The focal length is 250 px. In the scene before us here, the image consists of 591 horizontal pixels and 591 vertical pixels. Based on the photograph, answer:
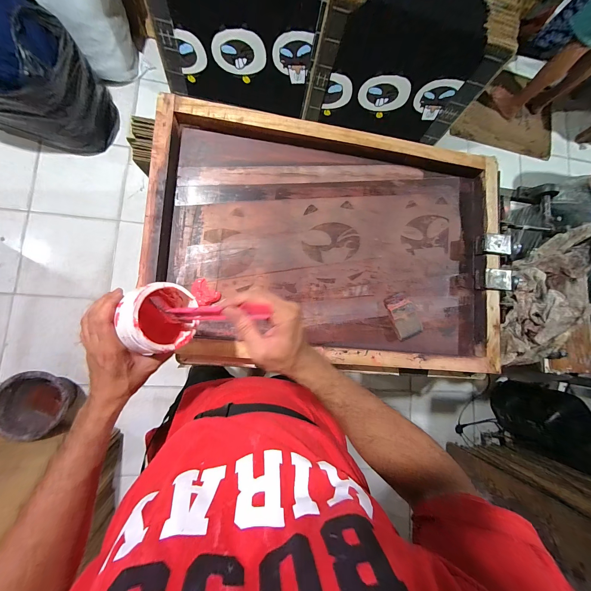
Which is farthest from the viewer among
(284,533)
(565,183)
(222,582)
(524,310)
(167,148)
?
(565,183)

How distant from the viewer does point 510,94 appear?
1722 millimetres

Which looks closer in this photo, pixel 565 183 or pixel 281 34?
pixel 281 34

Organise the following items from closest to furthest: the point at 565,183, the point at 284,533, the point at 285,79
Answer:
the point at 284,533 → the point at 285,79 → the point at 565,183

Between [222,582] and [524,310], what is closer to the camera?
[222,582]

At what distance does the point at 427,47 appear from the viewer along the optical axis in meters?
1.11

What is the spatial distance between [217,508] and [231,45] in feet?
5.34

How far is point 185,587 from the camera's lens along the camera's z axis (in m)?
0.17

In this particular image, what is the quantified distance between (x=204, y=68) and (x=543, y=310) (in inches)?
65.84

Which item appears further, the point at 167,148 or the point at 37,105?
the point at 37,105

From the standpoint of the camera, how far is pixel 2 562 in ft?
0.82

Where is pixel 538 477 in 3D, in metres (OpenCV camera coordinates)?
(1.198, 0.900, 1.254)

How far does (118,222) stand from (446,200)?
4.655 feet

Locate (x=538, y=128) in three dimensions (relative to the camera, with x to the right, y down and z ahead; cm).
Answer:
(169.8, -116.5, 177.7)

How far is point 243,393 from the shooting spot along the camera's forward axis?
0.40 m

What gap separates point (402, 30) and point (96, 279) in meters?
1.77

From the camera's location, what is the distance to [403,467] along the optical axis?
30.7 centimetres

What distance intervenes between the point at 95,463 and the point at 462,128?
2.35 m

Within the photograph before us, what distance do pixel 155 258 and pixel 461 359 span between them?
2.498ft

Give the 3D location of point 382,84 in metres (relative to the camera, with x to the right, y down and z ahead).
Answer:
(0.424, -1.027, 1.241)

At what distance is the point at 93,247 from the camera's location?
1.25m

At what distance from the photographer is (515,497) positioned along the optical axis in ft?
3.48

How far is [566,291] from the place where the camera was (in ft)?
2.25
